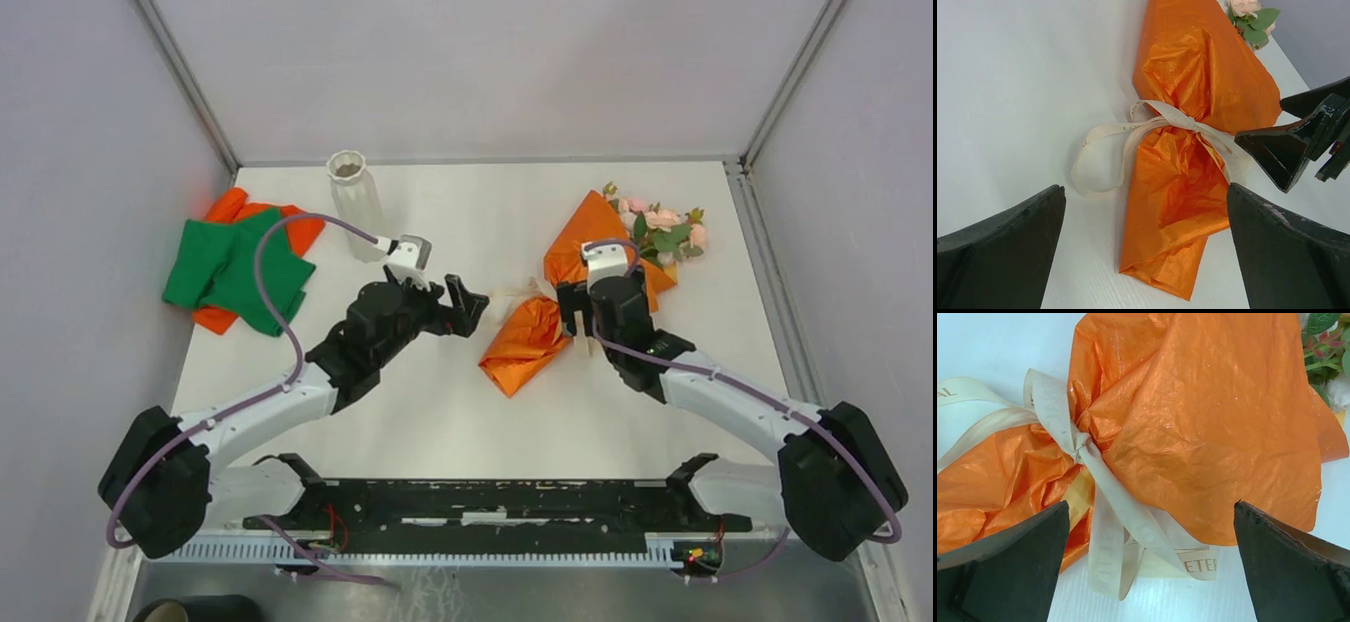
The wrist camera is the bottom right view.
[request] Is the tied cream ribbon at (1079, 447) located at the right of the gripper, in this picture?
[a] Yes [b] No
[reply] b
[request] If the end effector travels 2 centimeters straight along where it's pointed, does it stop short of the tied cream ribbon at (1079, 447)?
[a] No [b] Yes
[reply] b
